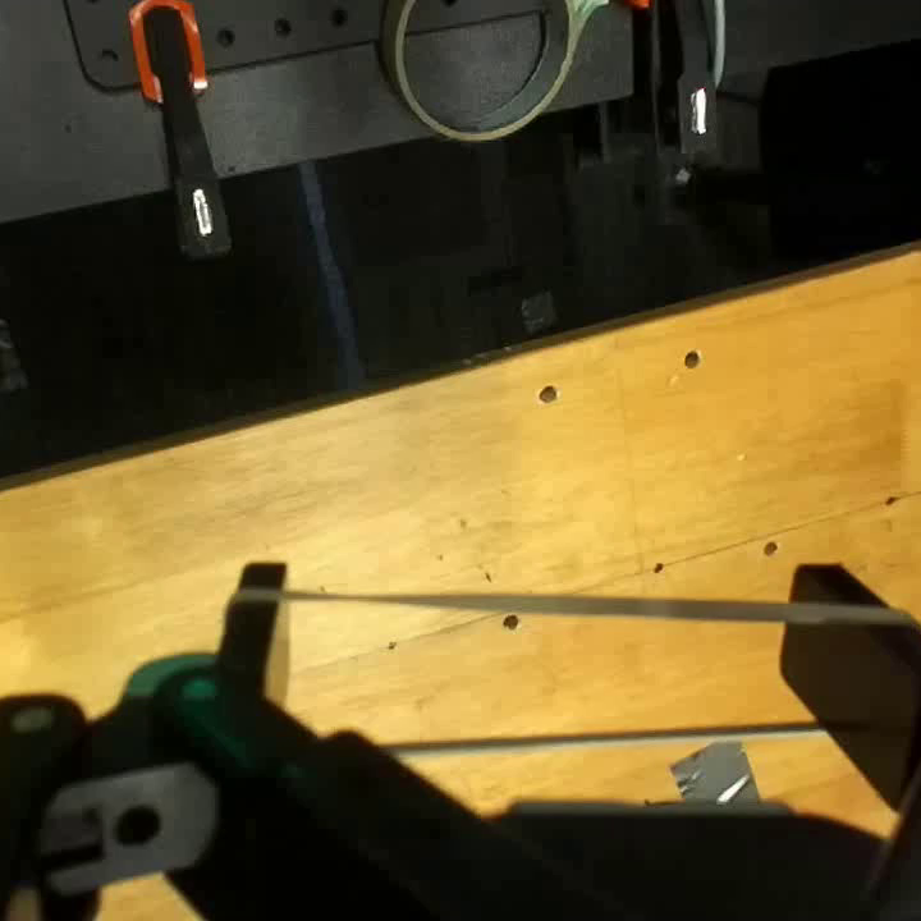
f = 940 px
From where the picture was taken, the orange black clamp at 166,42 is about 0.41 m away.
